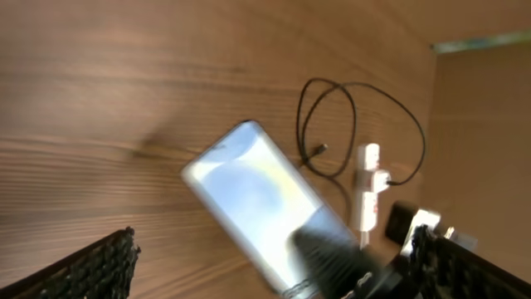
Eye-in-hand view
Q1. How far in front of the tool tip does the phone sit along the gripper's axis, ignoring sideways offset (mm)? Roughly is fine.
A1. Approx. 129 millimetres

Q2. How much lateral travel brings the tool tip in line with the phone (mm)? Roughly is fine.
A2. Left 12 millimetres

